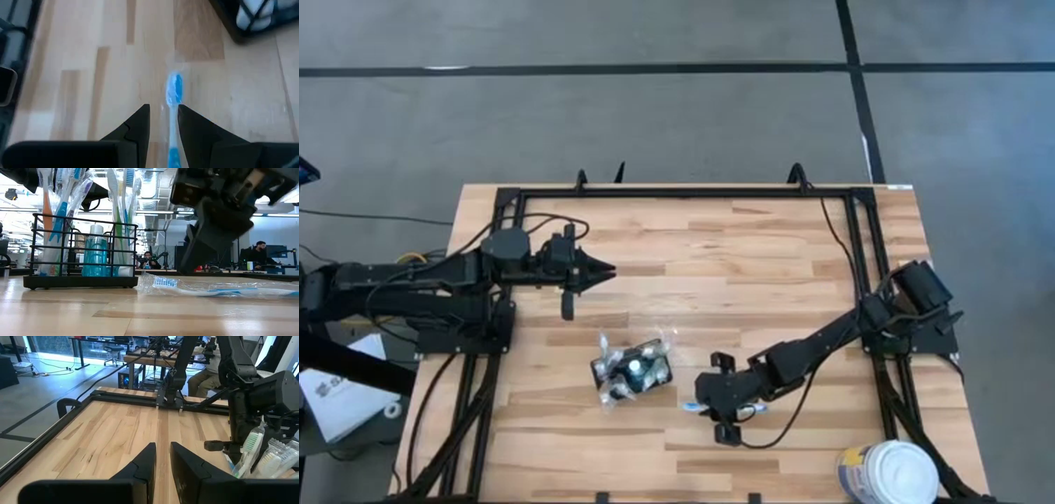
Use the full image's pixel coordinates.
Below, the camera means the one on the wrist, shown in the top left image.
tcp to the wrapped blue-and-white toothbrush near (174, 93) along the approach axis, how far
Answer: About 28 mm, forward only.
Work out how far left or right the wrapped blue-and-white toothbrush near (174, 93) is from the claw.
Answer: Estimate: 12 mm right.
